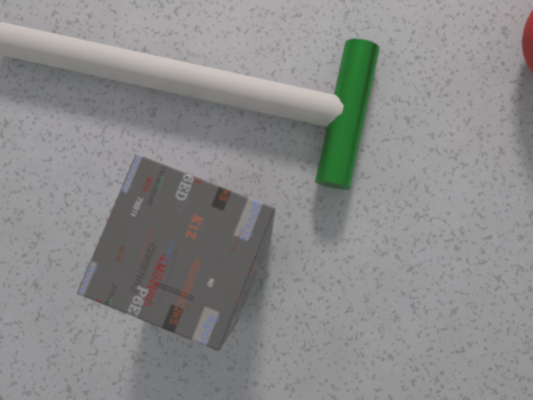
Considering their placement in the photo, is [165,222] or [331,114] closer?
[165,222]

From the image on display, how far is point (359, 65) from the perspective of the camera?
0.498 metres

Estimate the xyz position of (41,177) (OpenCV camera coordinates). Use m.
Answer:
(-0.172, -0.018, 0.516)

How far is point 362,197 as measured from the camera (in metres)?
0.514

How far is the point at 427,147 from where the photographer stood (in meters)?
0.518

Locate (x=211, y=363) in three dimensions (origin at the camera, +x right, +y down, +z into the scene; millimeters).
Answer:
(-40, 121, 500)

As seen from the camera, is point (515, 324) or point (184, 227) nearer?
point (184, 227)

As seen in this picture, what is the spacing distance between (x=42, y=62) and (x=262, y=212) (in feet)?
0.920

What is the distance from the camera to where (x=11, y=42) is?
0.502m

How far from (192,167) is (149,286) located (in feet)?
0.711

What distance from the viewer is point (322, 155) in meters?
0.498

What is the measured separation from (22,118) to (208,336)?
0.971ft

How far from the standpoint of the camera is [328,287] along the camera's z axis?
19.93 inches

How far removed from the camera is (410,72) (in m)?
0.525

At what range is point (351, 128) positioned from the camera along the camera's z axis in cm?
49.4

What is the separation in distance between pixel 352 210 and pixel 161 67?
0.586ft

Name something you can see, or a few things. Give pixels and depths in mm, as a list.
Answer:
- hammer [225,87]: 498 mm
